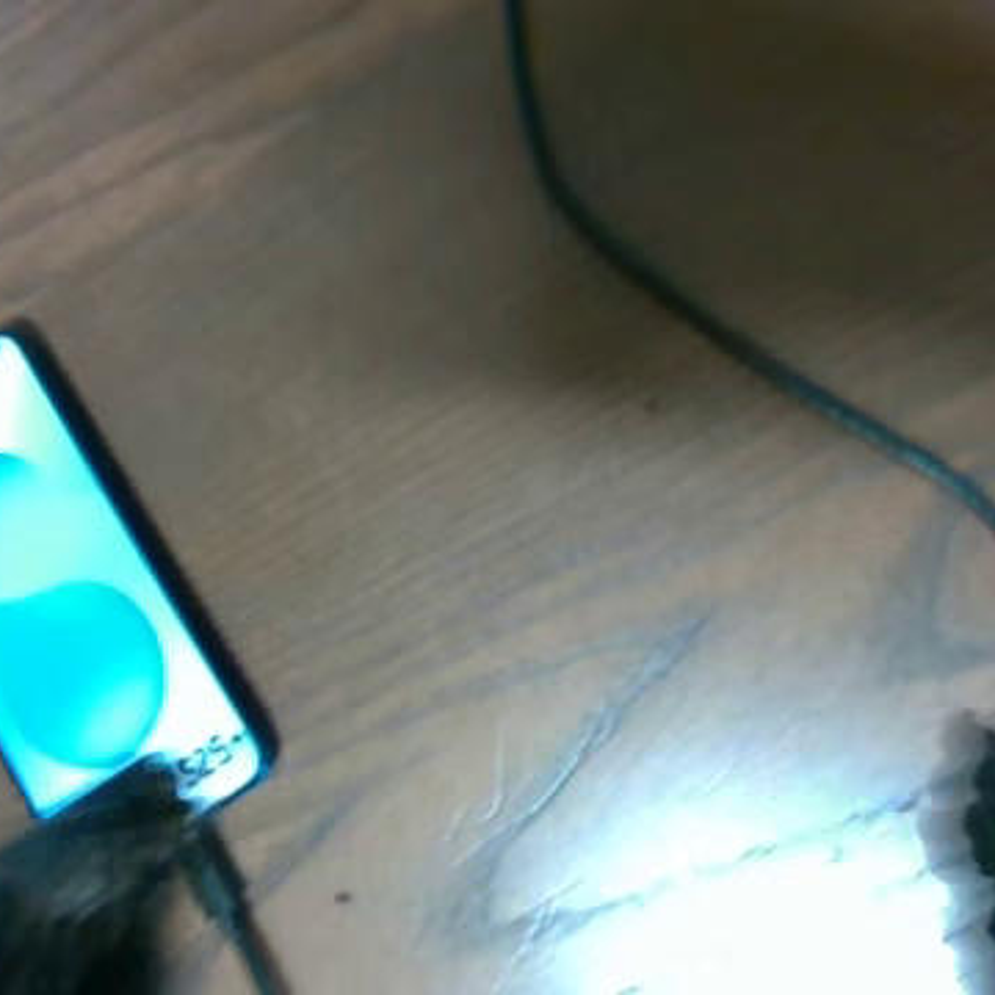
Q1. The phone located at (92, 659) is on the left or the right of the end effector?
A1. left

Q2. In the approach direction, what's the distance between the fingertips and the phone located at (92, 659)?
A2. about 0.142m

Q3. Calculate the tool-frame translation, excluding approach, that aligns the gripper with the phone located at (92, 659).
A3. left 0.132m; down 0.079m

